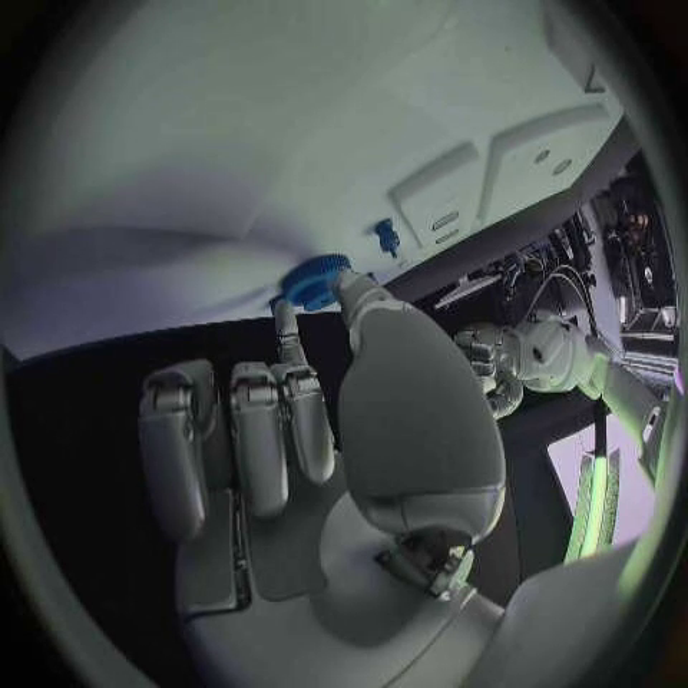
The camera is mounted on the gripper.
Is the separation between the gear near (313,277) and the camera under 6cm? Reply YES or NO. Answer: NO.
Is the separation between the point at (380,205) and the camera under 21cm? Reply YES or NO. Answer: YES.
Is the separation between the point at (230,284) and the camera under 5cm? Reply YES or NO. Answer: NO.
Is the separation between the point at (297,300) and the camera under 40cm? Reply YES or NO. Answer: YES.
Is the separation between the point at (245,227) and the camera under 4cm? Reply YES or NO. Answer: NO.
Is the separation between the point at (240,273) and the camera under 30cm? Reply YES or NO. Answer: YES.
